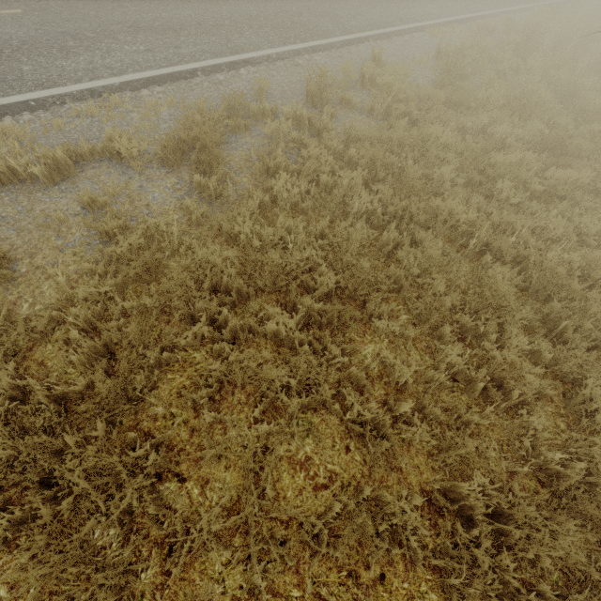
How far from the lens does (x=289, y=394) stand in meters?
3.11

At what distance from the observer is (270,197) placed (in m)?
4.73

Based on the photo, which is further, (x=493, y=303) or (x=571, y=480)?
(x=493, y=303)

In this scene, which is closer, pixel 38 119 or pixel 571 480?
pixel 571 480

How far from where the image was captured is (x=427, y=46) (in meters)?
9.60

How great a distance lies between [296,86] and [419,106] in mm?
2823

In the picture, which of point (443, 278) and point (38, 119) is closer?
point (443, 278)

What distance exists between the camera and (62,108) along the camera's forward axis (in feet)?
17.4

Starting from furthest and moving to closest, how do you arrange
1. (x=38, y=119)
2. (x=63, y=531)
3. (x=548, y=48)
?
(x=548, y=48) > (x=38, y=119) > (x=63, y=531)

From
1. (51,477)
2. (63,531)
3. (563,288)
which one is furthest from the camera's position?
(563,288)

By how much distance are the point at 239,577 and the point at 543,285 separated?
4.90 meters

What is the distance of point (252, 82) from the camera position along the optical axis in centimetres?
678

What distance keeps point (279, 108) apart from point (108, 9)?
5460mm

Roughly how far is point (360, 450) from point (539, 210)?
5.13 meters

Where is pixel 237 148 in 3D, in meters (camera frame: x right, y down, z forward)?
(-1.12, -2.67, 5.30)

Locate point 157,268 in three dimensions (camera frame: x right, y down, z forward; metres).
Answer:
(-1.87, -0.42, 3.93)

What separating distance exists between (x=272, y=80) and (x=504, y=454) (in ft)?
26.8

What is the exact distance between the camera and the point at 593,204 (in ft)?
19.6

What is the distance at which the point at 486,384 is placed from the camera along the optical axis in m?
3.33

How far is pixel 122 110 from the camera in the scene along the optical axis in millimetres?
5539

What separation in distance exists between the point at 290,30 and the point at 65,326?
31.4ft

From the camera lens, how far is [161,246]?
13.4 feet

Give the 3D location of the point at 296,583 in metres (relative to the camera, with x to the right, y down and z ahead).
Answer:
(-0.03, 2.27, 2.41)
